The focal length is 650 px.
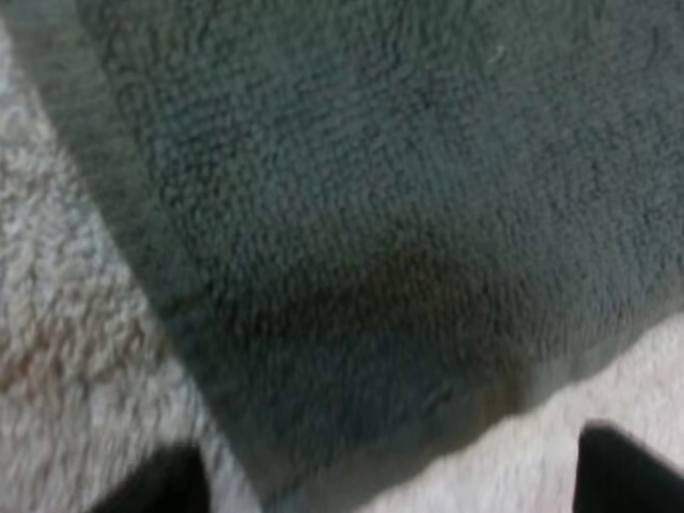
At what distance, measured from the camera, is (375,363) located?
11.3 centimetres

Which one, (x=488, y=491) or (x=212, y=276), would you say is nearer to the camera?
(x=212, y=276)

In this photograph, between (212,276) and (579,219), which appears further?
(579,219)

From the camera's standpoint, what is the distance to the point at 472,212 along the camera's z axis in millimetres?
111

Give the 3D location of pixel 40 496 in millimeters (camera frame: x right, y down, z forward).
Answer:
(-45, 32, 93)

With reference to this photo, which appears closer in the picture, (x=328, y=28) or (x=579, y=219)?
(x=328, y=28)

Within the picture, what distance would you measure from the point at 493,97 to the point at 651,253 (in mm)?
53

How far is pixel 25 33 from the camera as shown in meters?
0.07

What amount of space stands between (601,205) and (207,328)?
0.249 ft

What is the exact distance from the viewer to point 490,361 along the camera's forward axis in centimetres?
12.4

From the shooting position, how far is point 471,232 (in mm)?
112

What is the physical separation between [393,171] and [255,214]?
0.075 feet

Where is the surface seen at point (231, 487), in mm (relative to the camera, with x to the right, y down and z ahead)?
(-21, 37, 109)

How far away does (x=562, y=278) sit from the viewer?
12.5cm

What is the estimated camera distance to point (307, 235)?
3.91 inches

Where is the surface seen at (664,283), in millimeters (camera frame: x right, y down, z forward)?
(65, 3, 138)

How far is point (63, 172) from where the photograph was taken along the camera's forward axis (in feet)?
0.27

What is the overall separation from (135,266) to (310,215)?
0.086 ft

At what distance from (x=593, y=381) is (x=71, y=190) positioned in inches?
4.27

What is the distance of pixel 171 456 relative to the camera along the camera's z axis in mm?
96
